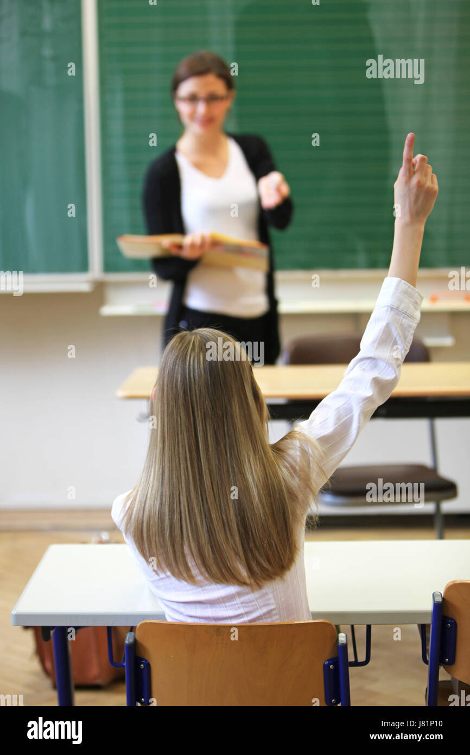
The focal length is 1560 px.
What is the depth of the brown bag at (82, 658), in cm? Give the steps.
Opposite edges: (35, 652), (124, 652)
Physical span ≈ 25.8 cm
Span in the image = 124 - 35 = 89 px
Distance = focal length × physical span / span in the image = 1560 × 25.8 / 89 = 452.2 cm
